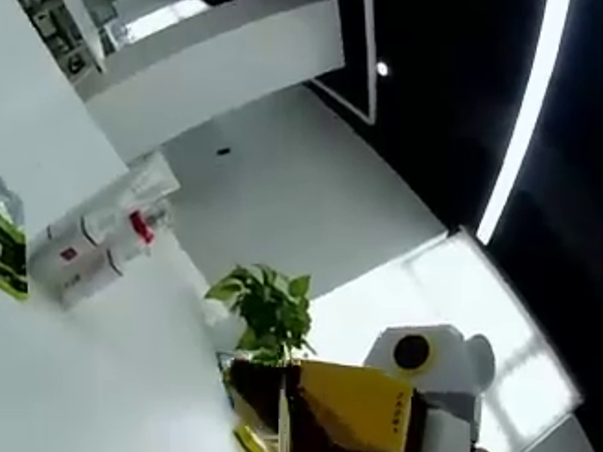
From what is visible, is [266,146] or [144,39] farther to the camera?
[266,146]

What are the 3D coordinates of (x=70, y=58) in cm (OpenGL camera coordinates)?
(-195.3, 159.0, -277.9)

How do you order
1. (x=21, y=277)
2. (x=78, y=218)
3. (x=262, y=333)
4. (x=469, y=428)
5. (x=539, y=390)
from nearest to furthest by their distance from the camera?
(x=469, y=428)
(x=21, y=277)
(x=78, y=218)
(x=262, y=333)
(x=539, y=390)

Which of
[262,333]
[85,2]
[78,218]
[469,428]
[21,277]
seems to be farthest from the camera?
[85,2]

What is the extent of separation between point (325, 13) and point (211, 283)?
7.628ft

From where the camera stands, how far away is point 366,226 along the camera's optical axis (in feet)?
10.271

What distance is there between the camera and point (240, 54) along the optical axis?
2747mm

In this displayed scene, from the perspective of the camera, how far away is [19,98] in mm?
507

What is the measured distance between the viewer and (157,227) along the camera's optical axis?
0.430 m

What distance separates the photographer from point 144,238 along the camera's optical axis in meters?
0.418

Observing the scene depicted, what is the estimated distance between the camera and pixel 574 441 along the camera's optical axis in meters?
2.005

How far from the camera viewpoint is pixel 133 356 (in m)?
0.504

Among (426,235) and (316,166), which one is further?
(316,166)

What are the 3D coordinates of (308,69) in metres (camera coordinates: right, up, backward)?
(0.073, 1.331, -3.106)

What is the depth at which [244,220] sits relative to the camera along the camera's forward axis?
3.211 metres

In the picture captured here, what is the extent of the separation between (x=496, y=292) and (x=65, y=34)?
4270 mm

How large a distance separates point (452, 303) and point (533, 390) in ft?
3.013

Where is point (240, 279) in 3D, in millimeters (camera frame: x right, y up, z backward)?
(-206, -180, -1303)

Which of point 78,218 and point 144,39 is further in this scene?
point 144,39

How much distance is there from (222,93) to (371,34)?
4.135 ft

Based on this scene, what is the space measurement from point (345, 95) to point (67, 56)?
104.68 inches

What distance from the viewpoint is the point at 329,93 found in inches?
153.28

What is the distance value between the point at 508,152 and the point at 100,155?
6.605 ft
